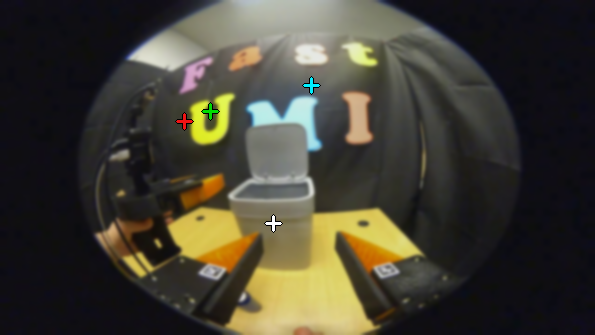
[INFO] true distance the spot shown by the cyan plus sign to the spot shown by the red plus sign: 31.0 inches
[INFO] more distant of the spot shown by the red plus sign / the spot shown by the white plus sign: The spot shown by the red plus sign
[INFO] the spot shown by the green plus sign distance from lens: 25.9 inches
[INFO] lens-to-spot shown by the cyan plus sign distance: 24.2 inches
